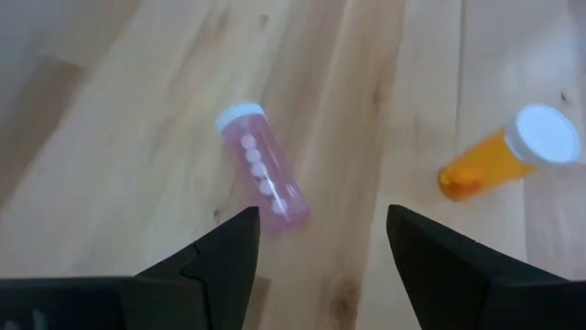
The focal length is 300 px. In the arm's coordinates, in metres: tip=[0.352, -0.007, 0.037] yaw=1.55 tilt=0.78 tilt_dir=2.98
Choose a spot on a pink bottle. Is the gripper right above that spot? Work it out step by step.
Pink bottle: at (243, 127)
Going straight down, the gripper lands at: (305, 241)
Error right in the picture: about -0.034 m
Error up in the picture: about 0.056 m
Picture right, in the arm's axes = (cos(yaw), sin(yaw)) = (cos(1.55), sin(1.55)) = (0.021, 1.000)
Picture up, in the arm's axes = (-sin(yaw), cos(yaw)) = (-1.000, 0.021)
Move = error right * picture right + error up * picture up = -0.034 * (0.021, 1.000) + 0.056 * (-1.000, 0.021) = (-0.057, -0.033) m
Goal = tip + move = (0.352, -0.007) + (-0.057, -0.033) = (0.295, -0.040) m
Distance to move = sqrt((-0.057)^2 + (-0.033)^2) = 0.066 m
Lined up (within 0.02 m)? 0.066 >= 0.02, so no
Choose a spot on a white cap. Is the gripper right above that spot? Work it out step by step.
White cap: at (542, 133)
Going straight down, the gripper lands at: (305, 241)
Error right in the picture: about 0.084 m
Error up in the picture: about 0.032 m
Picture right, in the arm's axes = (cos(yaw), sin(yaw)) = (cos(1.55), sin(1.55)) = (0.021, 1.000)
Picture up, in the arm's axes = (-sin(yaw), cos(yaw)) = (-1.000, 0.021)
Move = error right * picture right + error up * picture up = 0.084 * (0.021, 1.000) + 0.032 * (-1.000, 0.021) = (-0.030, 0.085) m
Goal = tip + move = (0.352, -0.007) + (-0.030, 0.085) = (0.322, 0.078) m
Distance to move = sqrt((-0.030)^2 + 0.085^2) = 0.090 m
Lined up (within 0.02 m)? 0.090 >= 0.02, so no
